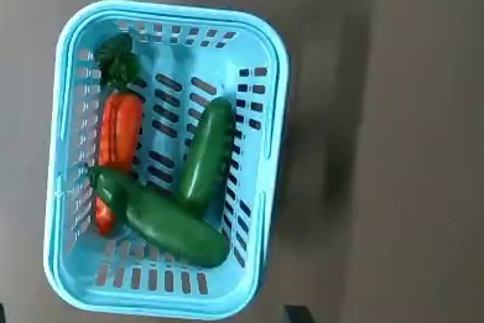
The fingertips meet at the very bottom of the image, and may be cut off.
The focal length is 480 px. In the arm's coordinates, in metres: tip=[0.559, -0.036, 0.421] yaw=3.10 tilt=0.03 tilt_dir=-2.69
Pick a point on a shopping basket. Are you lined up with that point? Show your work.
Shopping basket: at (159, 155)
Where the gripper would land: (159, 153)
Gap right in the picture ≈ -0.001 m
Gap up in the picture ≈ -0.002 m
Picture right, in the arm's axes = (cos(yaw), sin(yaw)) = (cos(3.10), sin(3.10)) = (-0.999, 0.042)
Picture up, in the arm's axes = (-sin(yaw), cos(yaw)) = (-0.042, -0.999)
Move = gap right · picture right + gap up · picture up = -0.001 · (-0.999, 0.042) + (-0.002) · (-0.042, -0.999) = (0.001, 0.002) m
New position = tip + move = (0.559, -0.036) + (0.001, 0.002) = (0.560, -0.034) m
Length of the move = √(0.001² + 0.002²) = 0.002 m
Lined up (within 0.02 m)? 0.002 < 0.02, so yes
